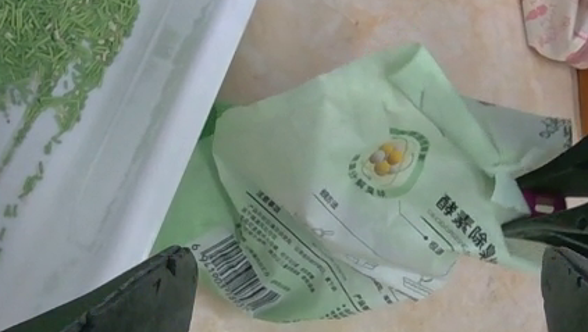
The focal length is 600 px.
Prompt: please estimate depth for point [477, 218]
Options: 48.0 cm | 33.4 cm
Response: 33.4 cm

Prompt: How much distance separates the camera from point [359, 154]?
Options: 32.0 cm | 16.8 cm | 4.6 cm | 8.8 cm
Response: 32.0 cm

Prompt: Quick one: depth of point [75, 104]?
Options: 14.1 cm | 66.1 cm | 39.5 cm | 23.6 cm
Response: 39.5 cm

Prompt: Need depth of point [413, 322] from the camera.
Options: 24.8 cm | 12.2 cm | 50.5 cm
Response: 50.5 cm

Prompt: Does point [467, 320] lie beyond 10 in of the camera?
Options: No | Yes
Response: Yes

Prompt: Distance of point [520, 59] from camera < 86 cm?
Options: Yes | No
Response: Yes

